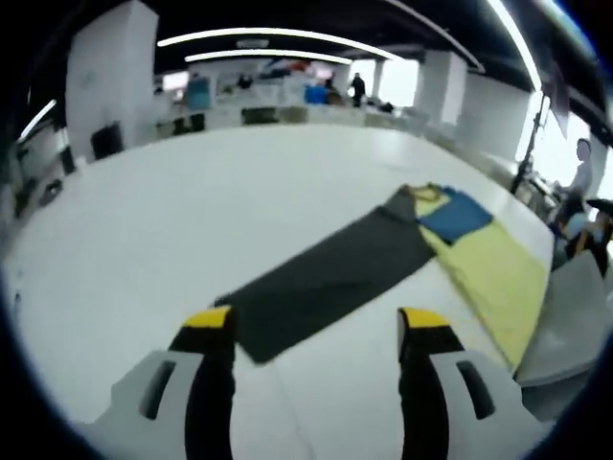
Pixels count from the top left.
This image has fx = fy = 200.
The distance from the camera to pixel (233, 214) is 324mm.
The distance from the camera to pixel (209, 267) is 232mm.
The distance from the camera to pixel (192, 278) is 215mm.
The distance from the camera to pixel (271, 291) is 217mm.
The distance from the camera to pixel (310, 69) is 5031mm.
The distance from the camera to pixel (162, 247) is 243mm.
